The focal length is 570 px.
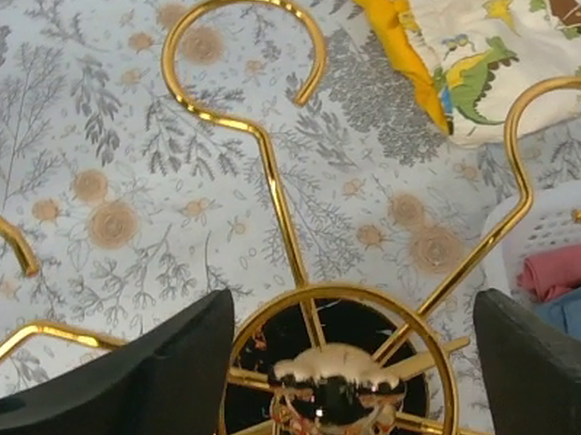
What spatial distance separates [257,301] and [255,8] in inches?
10.94

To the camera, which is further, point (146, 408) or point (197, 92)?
point (197, 92)

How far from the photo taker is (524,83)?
438 mm

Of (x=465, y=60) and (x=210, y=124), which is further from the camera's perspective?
(x=210, y=124)

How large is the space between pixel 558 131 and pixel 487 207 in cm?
10.4

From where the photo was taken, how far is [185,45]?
20.98 inches

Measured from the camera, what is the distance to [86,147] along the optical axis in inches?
19.83

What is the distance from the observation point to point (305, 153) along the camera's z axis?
0.495 m

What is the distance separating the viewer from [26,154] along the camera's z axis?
1.652ft

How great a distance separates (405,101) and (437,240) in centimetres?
13.3

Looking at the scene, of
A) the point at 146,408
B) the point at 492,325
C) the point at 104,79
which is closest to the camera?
the point at 146,408

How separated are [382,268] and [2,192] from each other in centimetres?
31.7

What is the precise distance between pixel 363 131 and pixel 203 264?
7.00 inches

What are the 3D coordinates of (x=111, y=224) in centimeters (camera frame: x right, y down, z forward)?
(-14.4, 0.6, 48.1)

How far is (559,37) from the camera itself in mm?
481

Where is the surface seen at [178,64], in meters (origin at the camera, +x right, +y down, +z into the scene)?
(-0.099, -0.137, 0.527)

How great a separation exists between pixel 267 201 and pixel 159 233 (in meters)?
0.091

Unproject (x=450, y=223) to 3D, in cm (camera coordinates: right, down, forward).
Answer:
(13.5, 0.5, 47.0)

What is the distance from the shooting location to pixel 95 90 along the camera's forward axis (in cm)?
52.1

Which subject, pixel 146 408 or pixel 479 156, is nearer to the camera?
pixel 146 408

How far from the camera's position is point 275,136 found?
502mm

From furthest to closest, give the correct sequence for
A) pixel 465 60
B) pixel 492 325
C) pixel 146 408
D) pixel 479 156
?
pixel 479 156, pixel 465 60, pixel 492 325, pixel 146 408

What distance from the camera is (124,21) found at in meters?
0.543
